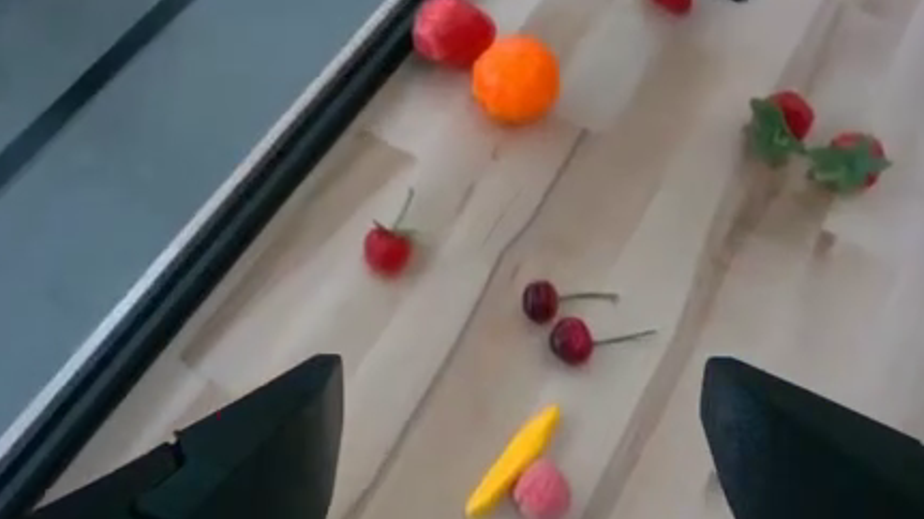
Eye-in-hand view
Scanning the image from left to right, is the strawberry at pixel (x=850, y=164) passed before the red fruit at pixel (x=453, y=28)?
no

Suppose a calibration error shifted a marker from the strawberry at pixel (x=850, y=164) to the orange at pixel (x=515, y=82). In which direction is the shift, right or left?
left

